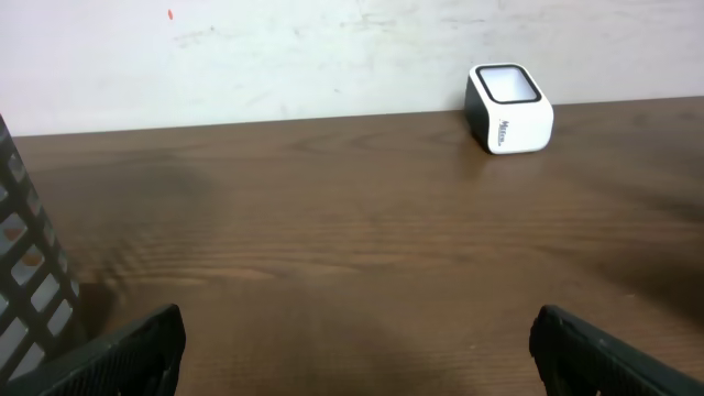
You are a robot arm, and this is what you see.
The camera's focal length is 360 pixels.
nearer the camera? the spot at column 135, row 218 or the spot at column 134, row 366
The spot at column 134, row 366
Calculate the distance from the spot at column 439, row 213 to the spot at column 135, row 218.
32.7 cm
How far off is the spot at column 439, row 213 from whoever took this picture?
38.0 cm
Please compare the spot at column 650, row 167 and the spot at column 666, row 84 and say which is nearer to the camera.
The spot at column 650, row 167
is the camera less than 10 cm away from the spot at column 44, row 326
No
